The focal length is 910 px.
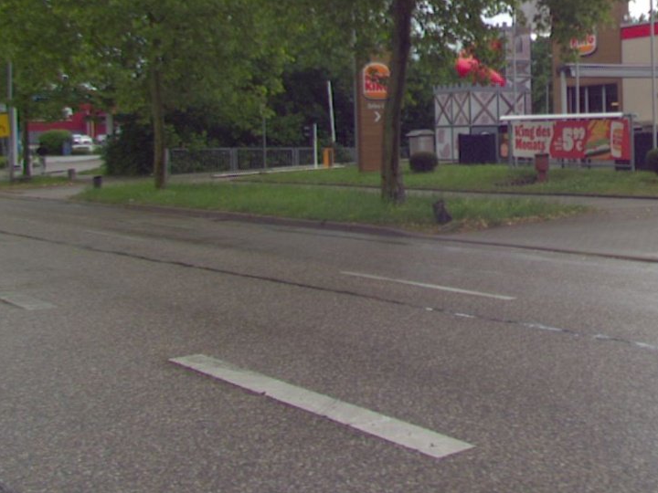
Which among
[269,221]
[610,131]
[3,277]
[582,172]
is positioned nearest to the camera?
[3,277]

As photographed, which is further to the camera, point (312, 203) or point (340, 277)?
point (312, 203)

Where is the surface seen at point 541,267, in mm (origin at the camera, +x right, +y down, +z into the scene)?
(2687, 300, 11474)

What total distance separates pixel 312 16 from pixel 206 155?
22147 mm

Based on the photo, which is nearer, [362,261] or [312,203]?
[362,261]

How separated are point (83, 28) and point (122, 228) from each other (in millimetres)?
10379

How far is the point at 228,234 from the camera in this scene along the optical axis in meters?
18.1

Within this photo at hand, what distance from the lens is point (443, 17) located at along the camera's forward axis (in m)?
21.1

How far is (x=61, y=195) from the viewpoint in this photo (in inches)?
1429

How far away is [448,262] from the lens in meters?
12.2

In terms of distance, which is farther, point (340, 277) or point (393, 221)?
point (393, 221)

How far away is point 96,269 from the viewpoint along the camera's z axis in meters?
12.9

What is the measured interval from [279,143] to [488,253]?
31174 mm

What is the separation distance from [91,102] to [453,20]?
23.4 metres

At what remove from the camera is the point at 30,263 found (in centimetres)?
1426

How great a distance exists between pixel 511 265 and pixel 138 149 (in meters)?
34.0

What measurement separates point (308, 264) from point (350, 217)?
542 cm

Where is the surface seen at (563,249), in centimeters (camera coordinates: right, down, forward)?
(340, 8, 1311)

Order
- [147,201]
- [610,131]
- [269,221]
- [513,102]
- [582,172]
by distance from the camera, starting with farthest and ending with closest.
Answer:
[513,102], [147,201], [582,172], [610,131], [269,221]

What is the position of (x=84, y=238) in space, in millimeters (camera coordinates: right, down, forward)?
(-4255, -190, 17756)

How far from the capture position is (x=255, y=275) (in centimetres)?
1173

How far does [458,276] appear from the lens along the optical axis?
1079cm

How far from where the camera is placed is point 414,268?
11.6m
